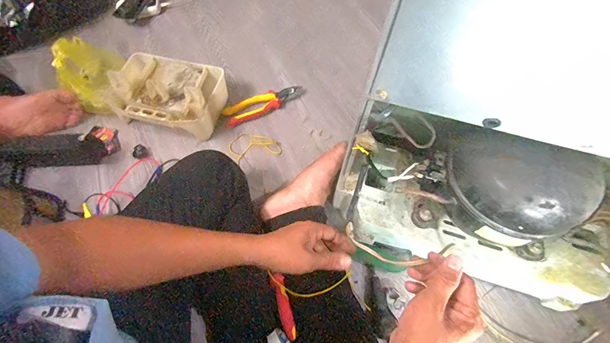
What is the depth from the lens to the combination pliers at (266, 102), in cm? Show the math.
Opposite edges: (224, 117), (302, 88)
Physical size parallel to the image plane ~ 19.9 cm
Size in the image = sqrt((302 - 224)**2 + (117 - 88)**2) = 83 px
Focal length ~ 320 px
Distance = focal length * physical size / size in the image = 320 * 19.9 / 83 = 76.7 cm
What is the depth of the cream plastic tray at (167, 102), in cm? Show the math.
Opposite edges: (109, 77), (225, 106)
Physical size parallel to the image plane ~ 28.2 cm
Size in the image = sqrt((225 - 109)**2 + (106 - 77)**2) = 120 px
Distance = focal length * physical size / size in the image = 320 * 28.2 / 120 = 75.2 cm
